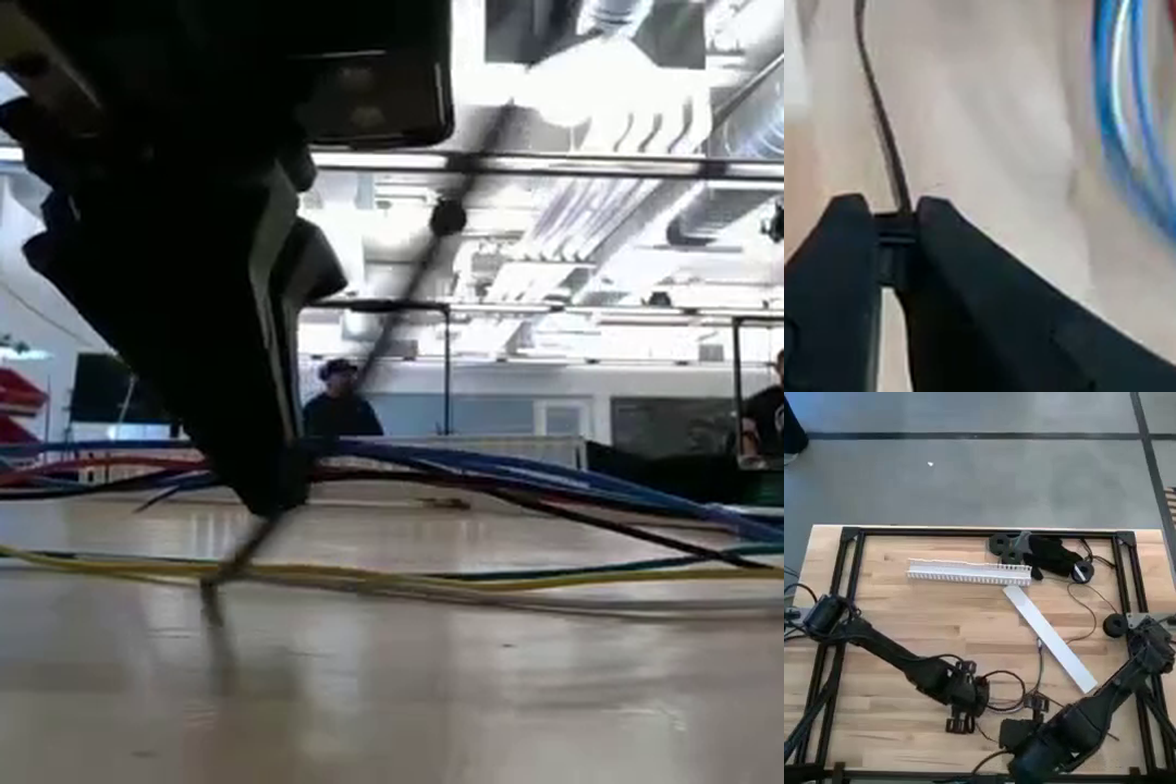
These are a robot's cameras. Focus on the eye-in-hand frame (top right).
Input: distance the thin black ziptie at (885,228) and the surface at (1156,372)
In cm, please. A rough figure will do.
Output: Approximately 4 cm
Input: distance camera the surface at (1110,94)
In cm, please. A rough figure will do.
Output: Approximately 30 cm
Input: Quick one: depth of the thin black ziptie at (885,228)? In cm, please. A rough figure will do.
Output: Approximately 9 cm
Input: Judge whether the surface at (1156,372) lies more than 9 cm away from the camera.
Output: No
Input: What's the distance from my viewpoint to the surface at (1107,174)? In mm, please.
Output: Approximately 300 mm
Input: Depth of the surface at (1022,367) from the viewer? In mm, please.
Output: Approximately 67 mm
